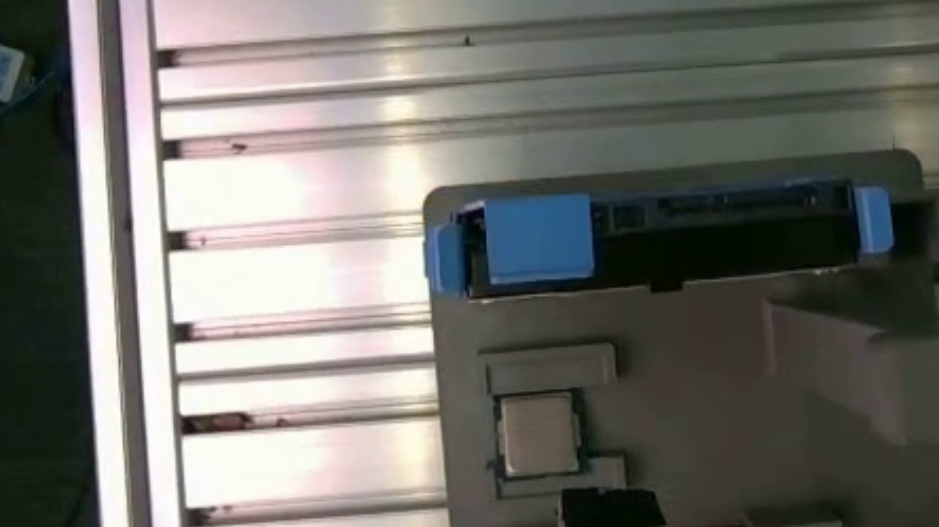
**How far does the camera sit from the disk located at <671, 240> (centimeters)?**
21.3 centimeters

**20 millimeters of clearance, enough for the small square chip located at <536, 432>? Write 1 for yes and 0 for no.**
0

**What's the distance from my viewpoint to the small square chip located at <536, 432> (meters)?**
0.347 meters

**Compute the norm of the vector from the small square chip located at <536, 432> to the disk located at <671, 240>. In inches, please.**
6.4 inches

